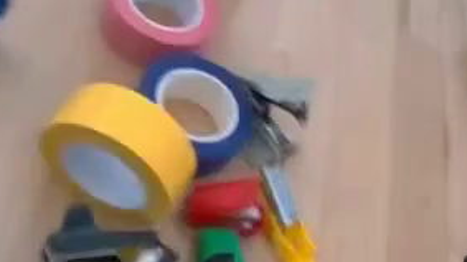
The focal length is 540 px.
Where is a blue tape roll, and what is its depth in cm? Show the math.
Location: (185, 76)
Opposite edges: (170, 54), (237, 154)
Span in pixels = √((237 − 170)² + (154 − 54)²) = 120 px
Physical span ≈ 6.3 cm
Distance = focal length × physical span ÷ span in pixels = 540 × 6.3 ÷ 120 = 28.4 cm
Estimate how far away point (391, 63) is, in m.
0.402
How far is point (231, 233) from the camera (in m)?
0.259
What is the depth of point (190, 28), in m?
0.289
